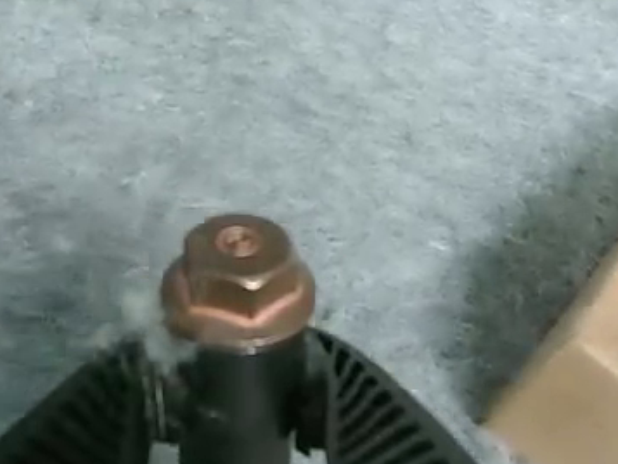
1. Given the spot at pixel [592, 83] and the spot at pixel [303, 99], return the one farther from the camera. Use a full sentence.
Comparing how far the spot at pixel [592, 83] and the spot at pixel [303, 99] are from the camera, the farther is the spot at pixel [592, 83].
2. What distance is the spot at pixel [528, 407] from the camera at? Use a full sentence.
Seen from the camera, the spot at pixel [528, 407] lies at a depth of 0.197 metres.
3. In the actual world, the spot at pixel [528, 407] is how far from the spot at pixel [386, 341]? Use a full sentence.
Measured in 3D, the distance from the spot at pixel [528, 407] to the spot at pixel [386, 341] is 0.044 metres.
